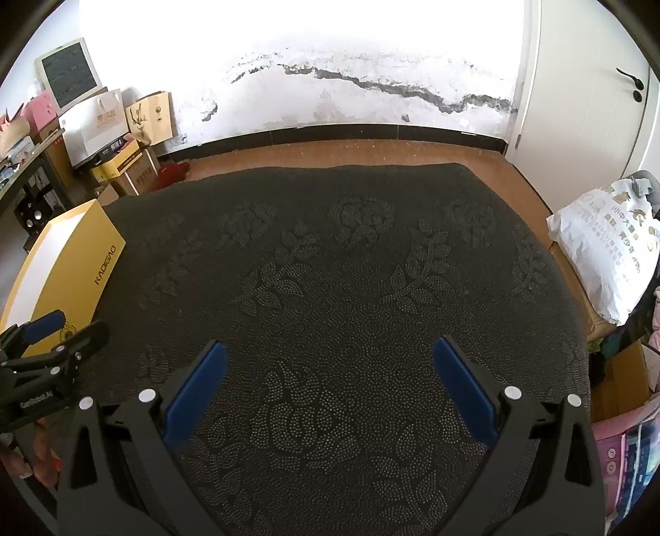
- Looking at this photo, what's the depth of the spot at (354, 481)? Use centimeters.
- The depth is 15.1 cm.
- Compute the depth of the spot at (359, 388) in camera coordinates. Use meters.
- 0.202 m.
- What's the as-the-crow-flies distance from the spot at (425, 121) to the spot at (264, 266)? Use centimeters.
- I'd say 152.7 cm.
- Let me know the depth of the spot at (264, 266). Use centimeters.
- 29.0 cm from the camera.
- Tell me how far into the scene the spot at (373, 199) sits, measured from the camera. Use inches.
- The depth is 14.0 in.
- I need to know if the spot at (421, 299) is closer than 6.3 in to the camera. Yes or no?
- No
